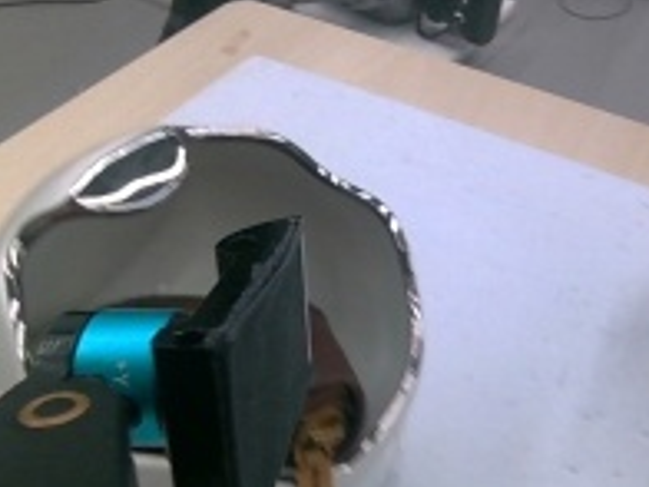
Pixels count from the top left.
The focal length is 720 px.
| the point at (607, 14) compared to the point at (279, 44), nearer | The point at (279, 44) |
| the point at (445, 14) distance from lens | 70.8 in |
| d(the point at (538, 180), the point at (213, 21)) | 11.9 in |
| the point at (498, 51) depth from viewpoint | 73.6 in |
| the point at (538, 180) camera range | 16.8 in |
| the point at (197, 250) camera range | 11.0 in |
